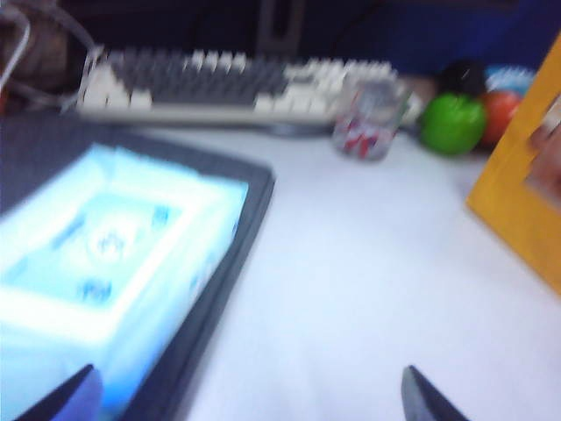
The depth at the spot at (361, 359) is 26.0 centimeters.
The depth at the spot at (390, 292) is 31.3 centimeters.
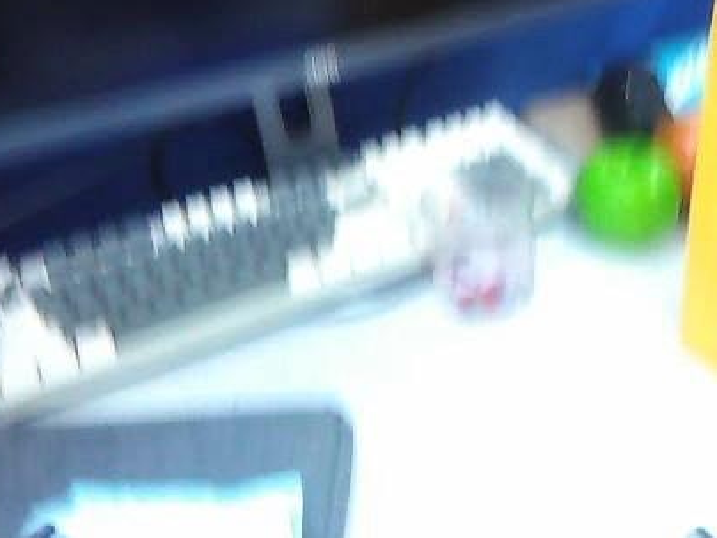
The depth at the spot at (467, 15) is 58.1 centimeters.
The depth at the spot at (114, 219) is 70.8 centimeters.
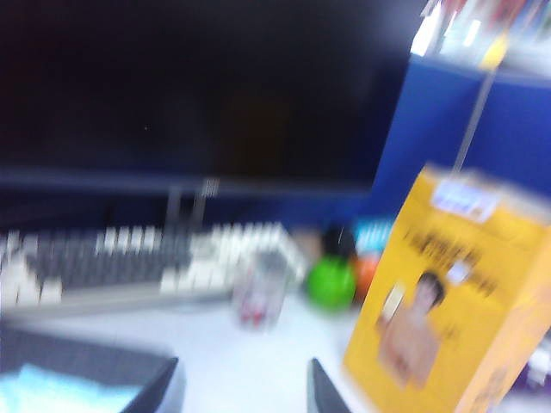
The depth at the spot at (35, 140) is 44.7 centimeters.
The depth at the spot at (528, 330) is 36.2 centimeters.
